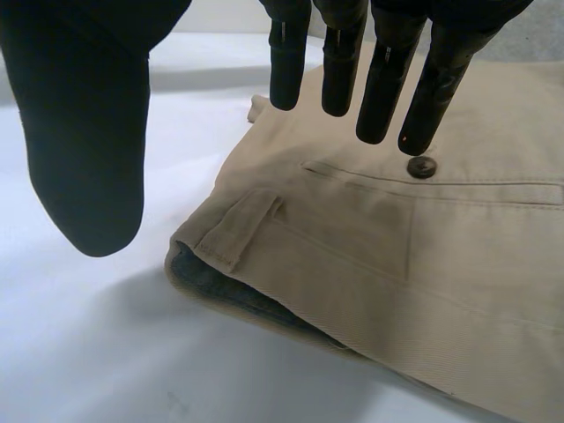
From the camera, how far is point (545, 14) (inches)? A rough figure will do.

22 inches

please estimate depth for point (507, 53)
Give it in inches. A rough figure will do.

24 inches

Compute the norm of the vector from point (545, 14) to point (507, 53). Give it in inches. A rough figure will do.

3 inches

